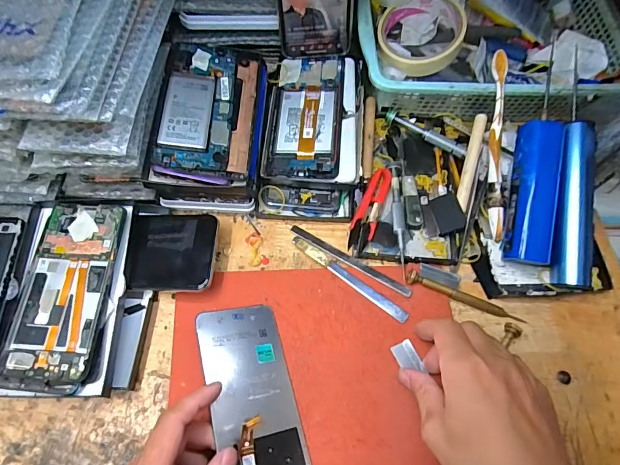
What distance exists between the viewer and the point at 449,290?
38.7cm

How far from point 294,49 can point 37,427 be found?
444mm

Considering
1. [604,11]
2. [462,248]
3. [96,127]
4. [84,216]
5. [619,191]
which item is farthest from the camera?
[619,191]

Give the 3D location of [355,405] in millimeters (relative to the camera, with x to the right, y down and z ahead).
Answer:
(37, 145, 343)

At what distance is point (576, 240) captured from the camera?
1.265 feet

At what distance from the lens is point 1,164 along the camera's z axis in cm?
35.3

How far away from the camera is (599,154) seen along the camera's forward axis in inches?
15.55

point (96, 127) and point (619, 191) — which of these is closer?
point (96, 127)

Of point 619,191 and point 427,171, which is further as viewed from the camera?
point 619,191

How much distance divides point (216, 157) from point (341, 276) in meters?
0.162

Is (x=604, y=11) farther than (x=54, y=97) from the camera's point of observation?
Yes

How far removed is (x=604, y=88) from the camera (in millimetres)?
417

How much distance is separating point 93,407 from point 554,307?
0.422 m

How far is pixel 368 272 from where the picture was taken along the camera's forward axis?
0.395 m

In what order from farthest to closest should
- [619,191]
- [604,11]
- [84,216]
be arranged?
[619,191] → [604,11] → [84,216]

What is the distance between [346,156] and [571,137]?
0.204m

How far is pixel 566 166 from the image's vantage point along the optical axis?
15.45 inches

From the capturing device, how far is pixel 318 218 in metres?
0.421

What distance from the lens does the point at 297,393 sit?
13.52 inches

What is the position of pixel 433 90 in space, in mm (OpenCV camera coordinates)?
(120, -140, 411)

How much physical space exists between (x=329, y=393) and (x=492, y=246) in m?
0.215

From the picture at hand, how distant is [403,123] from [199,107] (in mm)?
217

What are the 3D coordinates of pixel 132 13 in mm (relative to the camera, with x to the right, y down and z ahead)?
(-154, -190, 336)
